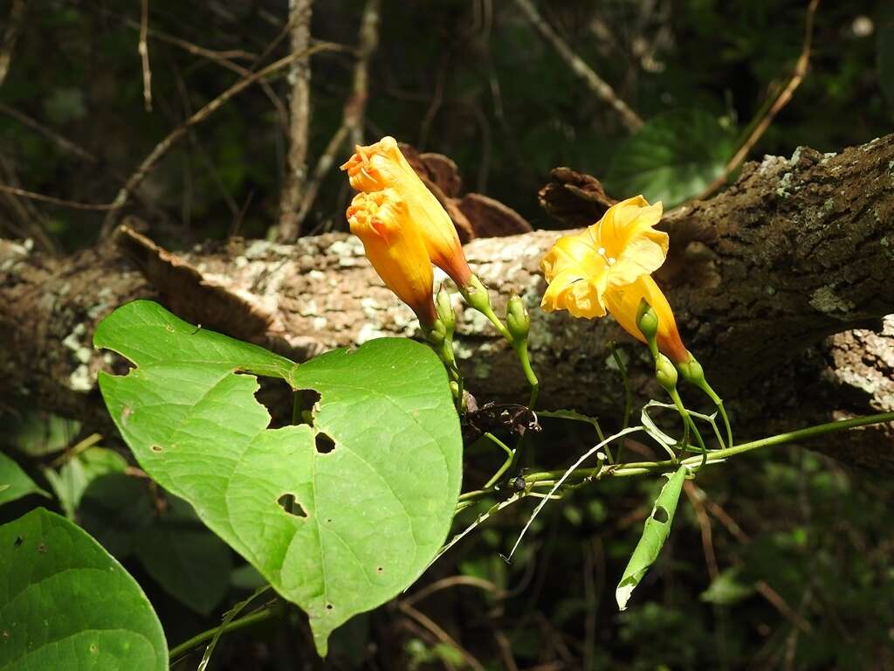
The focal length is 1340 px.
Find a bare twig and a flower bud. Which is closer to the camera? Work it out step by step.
Bare twig: at (192, 122), depth: about 53.6 cm
Flower bud: at (416, 197), depth: about 36.5 cm
Depths: 36.5 < 53.6
Answer: flower bud
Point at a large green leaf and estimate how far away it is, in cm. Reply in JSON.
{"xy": [265, 467], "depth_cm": 31.2}
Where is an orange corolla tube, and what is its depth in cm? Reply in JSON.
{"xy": [615, 273], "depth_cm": 34.9}
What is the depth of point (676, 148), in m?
0.583
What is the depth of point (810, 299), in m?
0.365
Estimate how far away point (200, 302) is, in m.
0.426
